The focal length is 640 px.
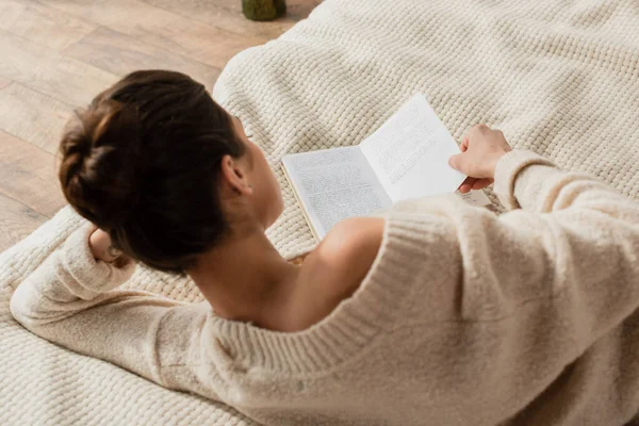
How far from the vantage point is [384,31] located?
1371 millimetres

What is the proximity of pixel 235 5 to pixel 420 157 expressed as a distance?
3.78 feet

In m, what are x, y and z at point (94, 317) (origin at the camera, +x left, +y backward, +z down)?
(0.33, -0.95, 0.16)

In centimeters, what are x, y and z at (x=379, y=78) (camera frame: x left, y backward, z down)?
(-12, -128, -27)

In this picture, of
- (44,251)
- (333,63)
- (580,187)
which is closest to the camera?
(580,187)

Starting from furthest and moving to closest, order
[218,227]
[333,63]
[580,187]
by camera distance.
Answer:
1. [333,63]
2. [580,187]
3. [218,227]

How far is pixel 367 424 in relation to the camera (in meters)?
0.77

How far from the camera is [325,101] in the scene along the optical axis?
123 cm

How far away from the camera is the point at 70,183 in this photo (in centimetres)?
66

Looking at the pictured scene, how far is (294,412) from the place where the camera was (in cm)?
76

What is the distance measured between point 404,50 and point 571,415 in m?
0.81

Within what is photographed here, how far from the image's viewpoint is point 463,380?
67cm

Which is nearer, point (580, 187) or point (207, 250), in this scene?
point (207, 250)

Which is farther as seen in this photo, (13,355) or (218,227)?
(13,355)

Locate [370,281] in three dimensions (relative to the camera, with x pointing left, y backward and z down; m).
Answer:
(-0.05, -0.64, 0.07)

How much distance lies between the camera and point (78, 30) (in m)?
1.93

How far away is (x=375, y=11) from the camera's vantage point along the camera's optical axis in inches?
55.6

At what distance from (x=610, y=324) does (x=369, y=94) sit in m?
0.68

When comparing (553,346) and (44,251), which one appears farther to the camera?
(44,251)

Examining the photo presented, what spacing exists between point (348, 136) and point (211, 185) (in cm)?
57

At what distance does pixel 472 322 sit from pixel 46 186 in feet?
3.93

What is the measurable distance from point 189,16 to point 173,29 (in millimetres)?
83

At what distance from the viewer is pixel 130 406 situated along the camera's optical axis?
2.79 feet
